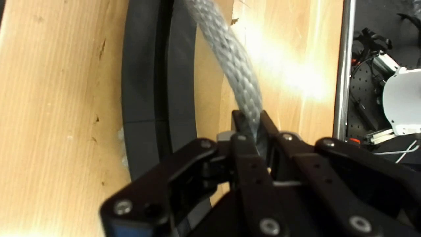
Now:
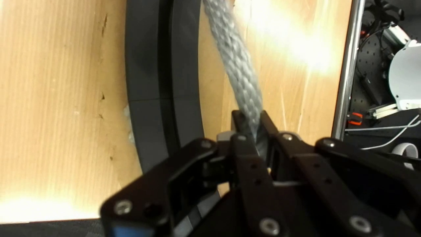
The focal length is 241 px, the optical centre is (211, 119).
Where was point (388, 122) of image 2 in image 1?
[386, 147]
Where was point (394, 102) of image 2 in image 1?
[391, 127]
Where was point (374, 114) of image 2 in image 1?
[372, 140]
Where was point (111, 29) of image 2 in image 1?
[108, 53]
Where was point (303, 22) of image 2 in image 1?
[296, 50]
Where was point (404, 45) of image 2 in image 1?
[394, 72]
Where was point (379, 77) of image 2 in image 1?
[373, 103]
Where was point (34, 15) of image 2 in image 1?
[34, 41]
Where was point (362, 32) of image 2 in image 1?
[353, 60]
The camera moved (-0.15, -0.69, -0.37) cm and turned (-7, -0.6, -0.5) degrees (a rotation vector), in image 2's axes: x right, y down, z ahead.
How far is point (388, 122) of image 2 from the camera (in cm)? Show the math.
Match in image 1: (386, 147)
Lens distortion: small
Corrected for the turn = (386, 147) rotated by (7, 0.6, 0.5) degrees = (388, 119)
Parallax in y = 119 - 122 = -3 px, too small to triangulate
Depth by eye ≈ 65.7 cm
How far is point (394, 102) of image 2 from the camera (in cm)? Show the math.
Match in image 1: (391, 127)
Lens distortion: small
Corrected for the turn = (391, 127) rotated by (7, 0.6, 0.5) degrees = (396, 99)
Parallax in y = 99 - 102 = -3 px, too small to triangulate
Depth by eye ≈ 64.9 cm
